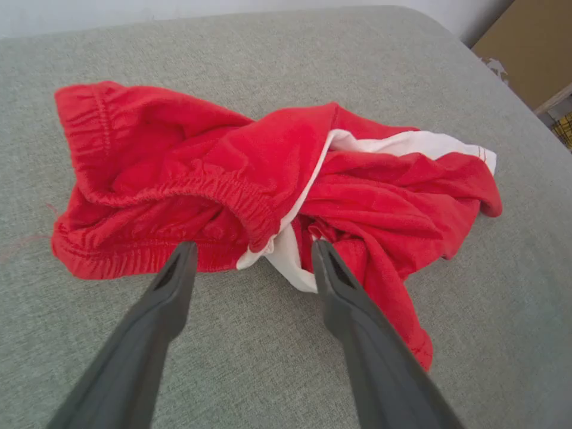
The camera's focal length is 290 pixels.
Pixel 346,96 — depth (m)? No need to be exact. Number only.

0.27

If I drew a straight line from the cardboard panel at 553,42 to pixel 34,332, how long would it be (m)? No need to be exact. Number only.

1.02

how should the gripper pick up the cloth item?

pinch a fold gently and lift slowly

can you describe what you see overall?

a crumpled red garment with white strips and gathered, elastic-looking edges is lying on a grey-green surface. two dark gripper fingers reach in from the bottom, and there's something brown and cardboard-like in the top right corner.

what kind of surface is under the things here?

it's a plain grey-green surface with a rounded corner, probably a tabletop.

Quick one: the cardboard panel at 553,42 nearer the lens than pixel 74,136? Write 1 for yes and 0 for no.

0

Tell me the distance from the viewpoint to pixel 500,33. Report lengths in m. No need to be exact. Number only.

0.74

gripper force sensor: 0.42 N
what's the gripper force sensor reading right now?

the gripper force sensor reads 0.42 N.

